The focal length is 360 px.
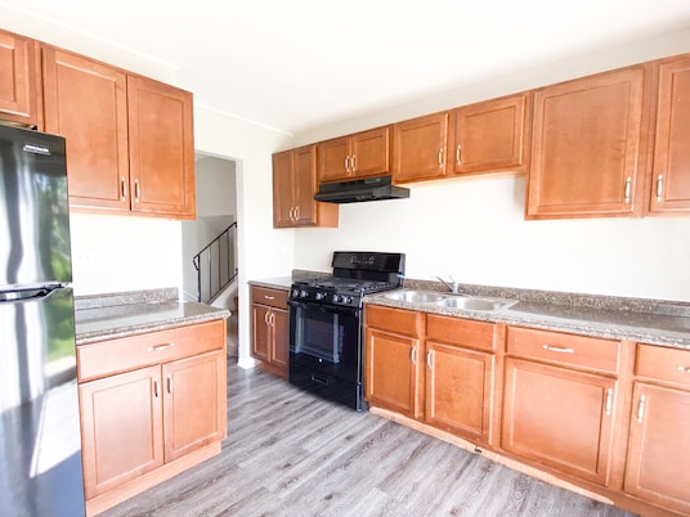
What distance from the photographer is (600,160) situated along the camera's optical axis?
2159mm

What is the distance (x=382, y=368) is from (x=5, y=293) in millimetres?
2254

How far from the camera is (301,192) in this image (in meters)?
3.66

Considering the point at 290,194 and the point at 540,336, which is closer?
the point at 540,336

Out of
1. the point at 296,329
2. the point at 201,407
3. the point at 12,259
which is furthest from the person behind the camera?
the point at 296,329

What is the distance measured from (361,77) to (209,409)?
2522 mm

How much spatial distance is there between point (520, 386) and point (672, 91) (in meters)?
1.72

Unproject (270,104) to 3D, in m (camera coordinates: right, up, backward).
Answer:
(-0.67, 1.36, -3.23)

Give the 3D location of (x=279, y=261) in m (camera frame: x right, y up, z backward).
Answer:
(-0.75, -0.04, -4.07)

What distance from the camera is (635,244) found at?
2.32 metres

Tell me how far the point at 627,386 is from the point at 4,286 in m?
2.76

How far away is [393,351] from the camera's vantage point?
105 inches

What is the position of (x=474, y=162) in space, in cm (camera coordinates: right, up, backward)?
(88, 66, -259)

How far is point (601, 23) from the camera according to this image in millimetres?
2133

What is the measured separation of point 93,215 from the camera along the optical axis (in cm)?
210

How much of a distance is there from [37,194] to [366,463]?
219 centimetres

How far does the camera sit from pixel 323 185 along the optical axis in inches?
136

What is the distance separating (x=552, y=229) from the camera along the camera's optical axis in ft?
8.51

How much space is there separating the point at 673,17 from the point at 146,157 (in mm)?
2989

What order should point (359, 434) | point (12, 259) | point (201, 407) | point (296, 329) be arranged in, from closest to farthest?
point (12, 259) < point (201, 407) < point (359, 434) < point (296, 329)

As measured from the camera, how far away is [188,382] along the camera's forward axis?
200 centimetres

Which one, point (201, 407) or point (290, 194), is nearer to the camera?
point (201, 407)

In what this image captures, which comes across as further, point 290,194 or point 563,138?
point 290,194
